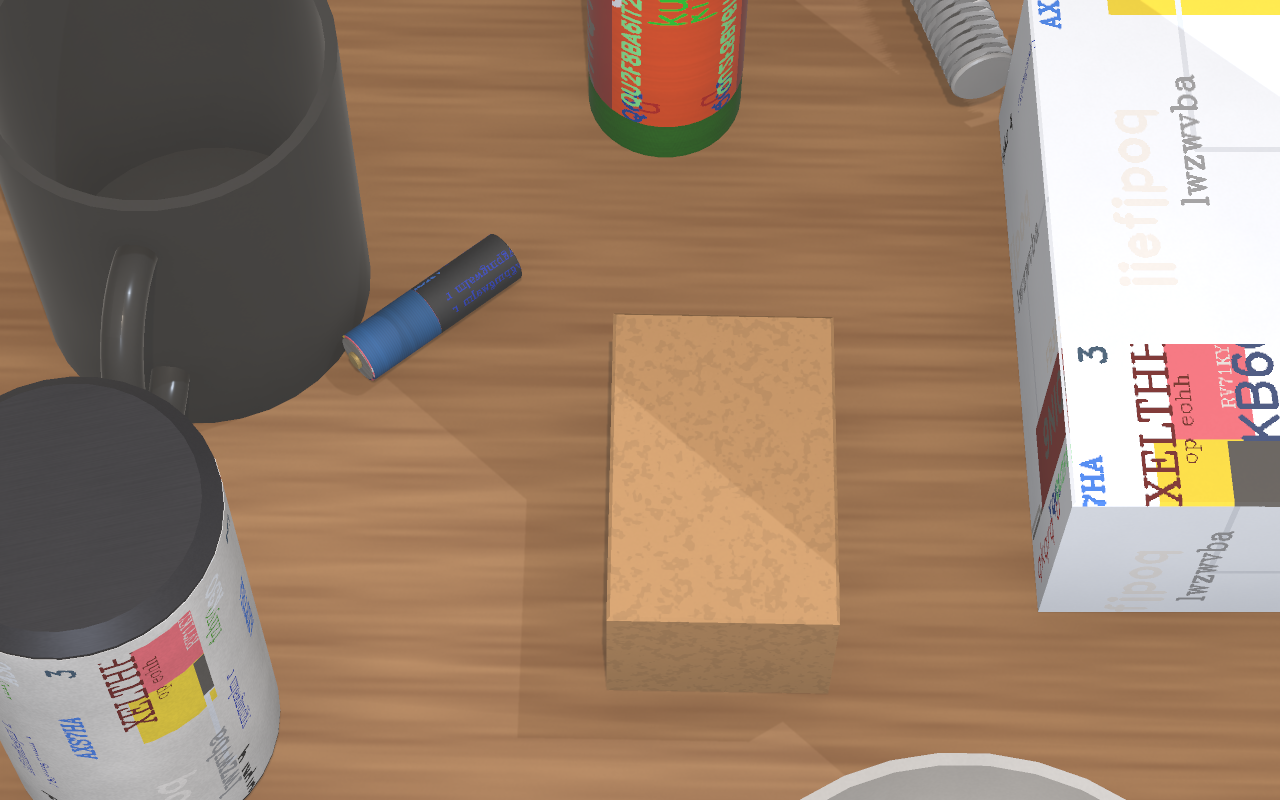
From this vantage point, how far off is the surface at (72, 226) (mm)? 650 mm.
Guess how far the box at (722, 504) is from the lens. Report lengths in mm. 669 mm.
How much farther into the scene does the surface at (618, 195) lie than the surface at (677, 590) (mm)? 105 mm.
Can you tell how far the battery at (431, 307) is from the camera (mm)? 730 mm.
Could you work out the distance between the surface at (431, 140) and the surface at (618, 195) (mm)? 55 mm.
How far apart are the mug at (177, 127) and the battery at (431, 307) in real space, point to point (mm)? 90 mm.
Does the surface at (47, 372) fall at a range of less than 470 mm from the camera? Answer yes or no. No.
